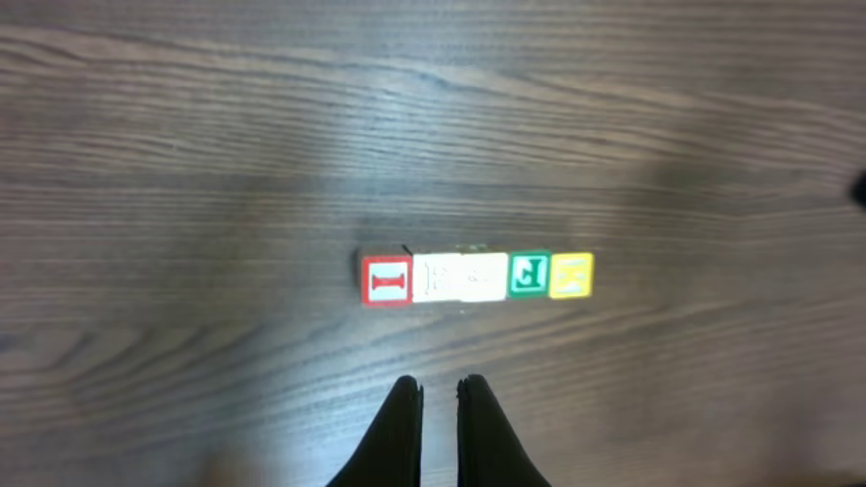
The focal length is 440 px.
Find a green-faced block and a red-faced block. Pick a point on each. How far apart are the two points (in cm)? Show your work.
Green-faced block: pixel (531, 261), depth ≈ 27.8 cm
Red-faced block: pixel (386, 269), depth ≈ 25.6 cm
Difference across the image ≈ 8.9 cm
Depth difference = 27.8 - 25.6 = 2.2 cm
Total distance = sqrt(difference across the image^2 + depth difference^2) = sqrt(8.9^2 + 2.2^2) = 9.2 cm
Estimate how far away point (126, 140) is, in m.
0.24
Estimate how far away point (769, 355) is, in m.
0.39
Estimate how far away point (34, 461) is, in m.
0.26
